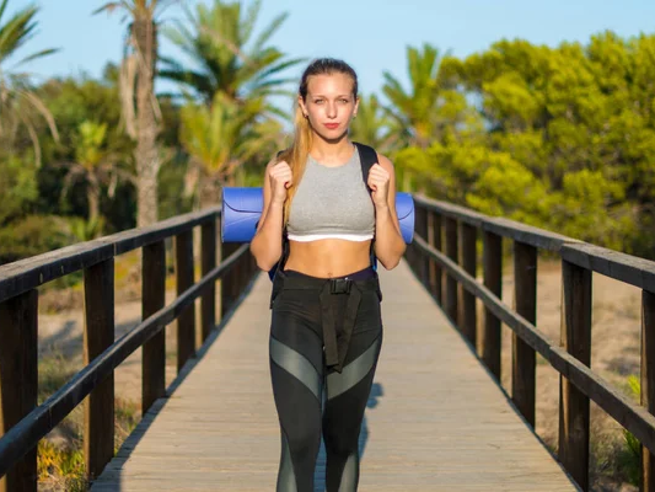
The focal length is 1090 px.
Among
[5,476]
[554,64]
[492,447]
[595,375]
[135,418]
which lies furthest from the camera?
[554,64]

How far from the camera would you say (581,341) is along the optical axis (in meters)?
4.84

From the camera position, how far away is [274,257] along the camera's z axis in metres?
3.47

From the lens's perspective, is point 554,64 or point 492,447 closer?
point 492,447

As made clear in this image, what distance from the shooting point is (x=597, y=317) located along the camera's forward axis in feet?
46.2

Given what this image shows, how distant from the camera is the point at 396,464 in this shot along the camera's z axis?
5060 mm

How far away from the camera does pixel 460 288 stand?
29.8ft

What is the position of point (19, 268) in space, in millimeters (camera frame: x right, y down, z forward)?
(-1019, 75, 3601)

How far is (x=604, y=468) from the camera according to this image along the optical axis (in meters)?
6.36

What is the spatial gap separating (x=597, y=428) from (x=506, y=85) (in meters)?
16.7

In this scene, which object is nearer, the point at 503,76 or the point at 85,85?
the point at 503,76

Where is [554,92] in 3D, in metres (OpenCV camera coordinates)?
(4.77, -3.21, 22.91)

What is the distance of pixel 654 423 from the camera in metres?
3.58

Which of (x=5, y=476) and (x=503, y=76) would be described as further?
(x=503, y=76)

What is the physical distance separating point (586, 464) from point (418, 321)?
16.4ft

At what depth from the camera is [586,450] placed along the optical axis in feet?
15.8

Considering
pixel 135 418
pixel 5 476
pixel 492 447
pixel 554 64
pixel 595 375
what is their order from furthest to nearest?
pixel 554 64 → pixel 135 418 → pixel 492 447 → pixel 595 375 → pixel 5 476

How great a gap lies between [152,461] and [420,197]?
915 cm

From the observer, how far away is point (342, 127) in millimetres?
3481

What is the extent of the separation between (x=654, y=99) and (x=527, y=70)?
3.48m

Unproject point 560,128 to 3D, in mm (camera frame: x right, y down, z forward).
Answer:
(4870, -2448, 22785)

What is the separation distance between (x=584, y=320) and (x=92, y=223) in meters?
33.3

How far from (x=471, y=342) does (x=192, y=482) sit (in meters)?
4.09
